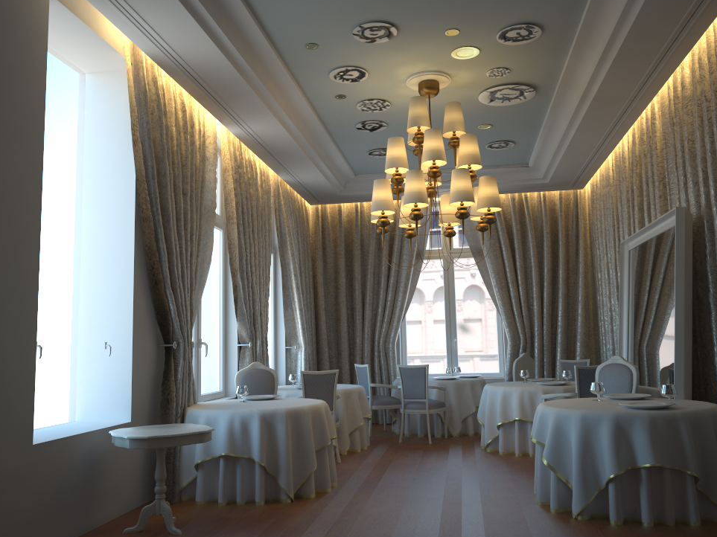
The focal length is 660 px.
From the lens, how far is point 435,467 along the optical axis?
752cm

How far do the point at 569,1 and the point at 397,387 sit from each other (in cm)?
635

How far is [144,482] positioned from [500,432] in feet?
14.5

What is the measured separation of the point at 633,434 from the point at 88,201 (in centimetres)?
514

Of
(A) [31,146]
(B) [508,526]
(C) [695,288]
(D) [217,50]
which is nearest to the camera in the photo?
(A) [31,146]

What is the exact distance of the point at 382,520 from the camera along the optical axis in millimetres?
5291

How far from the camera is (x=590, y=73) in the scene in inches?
270

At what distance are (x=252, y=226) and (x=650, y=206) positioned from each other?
5.08m

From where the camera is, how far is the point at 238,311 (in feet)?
27.9

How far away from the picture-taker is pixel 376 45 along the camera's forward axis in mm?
6484

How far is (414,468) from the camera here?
295 inches

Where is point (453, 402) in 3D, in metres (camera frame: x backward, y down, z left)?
(-10.05, 2.03, -1.43)

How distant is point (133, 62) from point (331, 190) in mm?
5488

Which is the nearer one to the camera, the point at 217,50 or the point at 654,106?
the point at 217,50

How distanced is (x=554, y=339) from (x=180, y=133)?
7.64 metres

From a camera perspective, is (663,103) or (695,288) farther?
(663,103)

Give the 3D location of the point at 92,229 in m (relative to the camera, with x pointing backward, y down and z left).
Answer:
(-6.13, -0.36, 2.48)

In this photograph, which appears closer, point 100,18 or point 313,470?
point 100,18

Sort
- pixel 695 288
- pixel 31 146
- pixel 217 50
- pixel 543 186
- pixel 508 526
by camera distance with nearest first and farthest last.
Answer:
pixel 31 146 < pixel 508 526 < pixel 217 50 < pixel 695 288 < pixel 543 186

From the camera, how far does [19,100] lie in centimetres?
452

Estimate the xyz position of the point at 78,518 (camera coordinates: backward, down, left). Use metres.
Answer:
(-5.02, 1.90, 2.13)

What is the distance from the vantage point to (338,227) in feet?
40.5

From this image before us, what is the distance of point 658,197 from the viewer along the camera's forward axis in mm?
7641
